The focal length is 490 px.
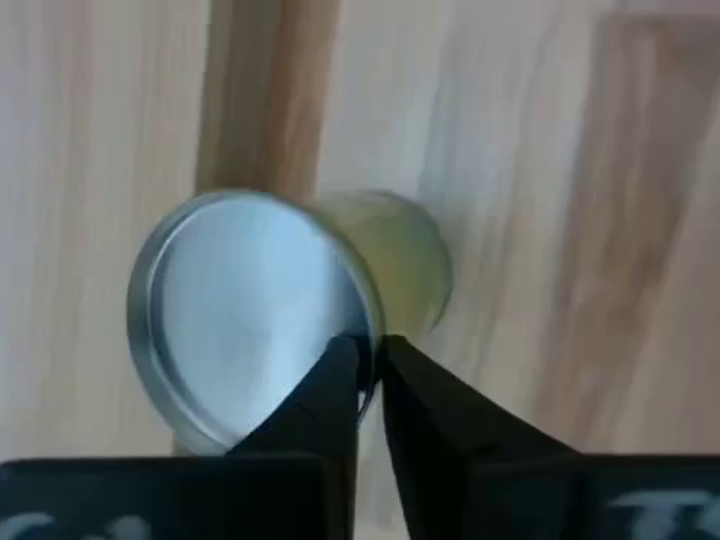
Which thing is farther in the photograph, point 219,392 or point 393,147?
point 393,147

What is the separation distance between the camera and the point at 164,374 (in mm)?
120

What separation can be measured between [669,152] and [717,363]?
2.91 inches

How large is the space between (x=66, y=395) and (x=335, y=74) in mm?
184

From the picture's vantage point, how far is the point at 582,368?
0.612 ft

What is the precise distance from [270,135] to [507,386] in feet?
0.470

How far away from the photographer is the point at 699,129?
0.166 m

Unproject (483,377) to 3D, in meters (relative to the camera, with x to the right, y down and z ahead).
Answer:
(0.049, 0.043, 0.198)

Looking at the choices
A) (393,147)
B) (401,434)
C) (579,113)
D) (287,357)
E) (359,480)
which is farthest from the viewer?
(359,480)

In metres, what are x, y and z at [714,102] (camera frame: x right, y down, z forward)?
(0.113, -0.054, 0.164)

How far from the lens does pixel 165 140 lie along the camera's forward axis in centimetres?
17.2

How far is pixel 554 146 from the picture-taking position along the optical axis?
0.587 ft

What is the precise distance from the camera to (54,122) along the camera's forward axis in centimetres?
18.6

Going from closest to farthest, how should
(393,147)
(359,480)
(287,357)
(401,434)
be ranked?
(401,434)
(287,357)
(393,147)
(359,480)

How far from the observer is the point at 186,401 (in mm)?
120

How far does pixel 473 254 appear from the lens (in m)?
0.193

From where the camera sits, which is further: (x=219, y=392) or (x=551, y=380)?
(x=551, y=380)

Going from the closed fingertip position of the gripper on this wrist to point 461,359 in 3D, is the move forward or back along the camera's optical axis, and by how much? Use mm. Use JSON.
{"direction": "forward", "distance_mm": 90}

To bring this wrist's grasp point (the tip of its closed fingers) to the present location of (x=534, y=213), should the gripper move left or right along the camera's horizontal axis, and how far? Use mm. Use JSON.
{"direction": "right", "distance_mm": 62}

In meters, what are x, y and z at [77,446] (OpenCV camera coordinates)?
(-0.131, 0.082, 0.213)

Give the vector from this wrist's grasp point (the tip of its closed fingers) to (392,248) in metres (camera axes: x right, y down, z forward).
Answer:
(0.007, -0.026, 0.025)

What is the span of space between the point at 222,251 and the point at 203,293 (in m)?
0.012

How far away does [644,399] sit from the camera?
0.182 metres

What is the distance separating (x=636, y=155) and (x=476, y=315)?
78mm

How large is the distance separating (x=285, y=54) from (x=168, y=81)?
5.6 cm

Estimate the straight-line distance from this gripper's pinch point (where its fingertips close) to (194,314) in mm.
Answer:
44

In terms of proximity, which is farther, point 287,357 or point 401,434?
point 287,357
